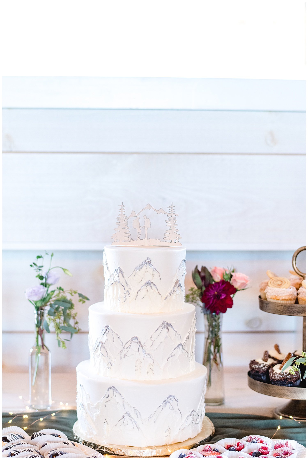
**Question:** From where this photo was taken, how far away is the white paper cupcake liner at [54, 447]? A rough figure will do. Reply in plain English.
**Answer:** Relative to the camera, the white paper cupcake liner at [54, 447] sits at a depth of 4 feet.

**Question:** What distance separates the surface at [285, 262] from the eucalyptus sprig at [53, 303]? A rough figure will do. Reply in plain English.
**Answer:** The Euclidean distance from the surface at [285, 262] to the eucalyptus sprig at [53, 303] measures 2 feet.

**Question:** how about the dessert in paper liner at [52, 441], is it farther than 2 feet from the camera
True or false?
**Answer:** True.

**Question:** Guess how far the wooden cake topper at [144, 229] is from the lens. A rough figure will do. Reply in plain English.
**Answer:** The wooden cake topper at [144, 229] lies at roughly 4 feet from the camera.

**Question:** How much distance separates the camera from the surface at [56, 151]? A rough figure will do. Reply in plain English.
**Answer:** Looking through the camera, the surface at [56, 151] is about 5 feet away.

